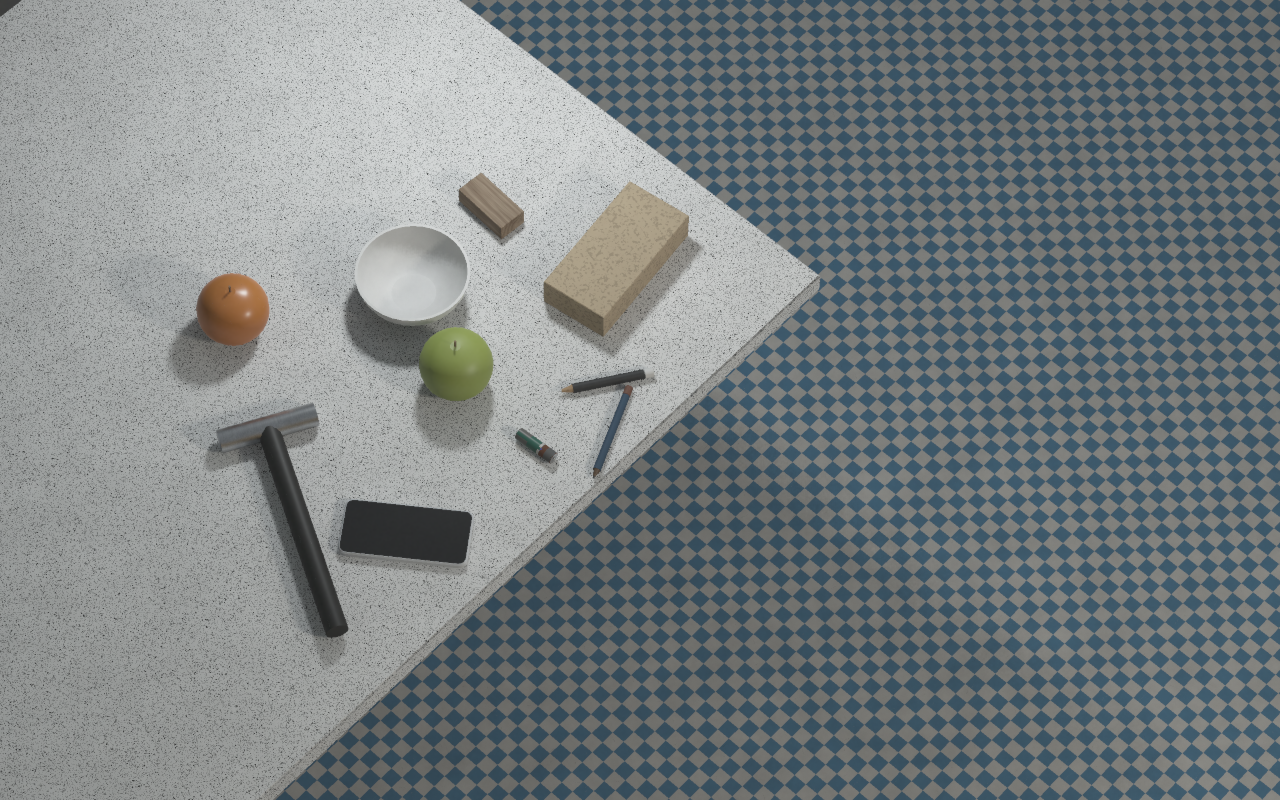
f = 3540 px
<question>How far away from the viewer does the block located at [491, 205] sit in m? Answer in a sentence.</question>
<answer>I'd estimate 4.02 metres.</answer>
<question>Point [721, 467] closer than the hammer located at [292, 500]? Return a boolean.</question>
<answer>false</answer>
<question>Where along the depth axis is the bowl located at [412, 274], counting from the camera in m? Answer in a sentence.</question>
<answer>I'd say 3.99 metres.</answer>
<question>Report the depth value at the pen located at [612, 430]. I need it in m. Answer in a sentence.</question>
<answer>I'd estimate 3.89 metres.</answer>
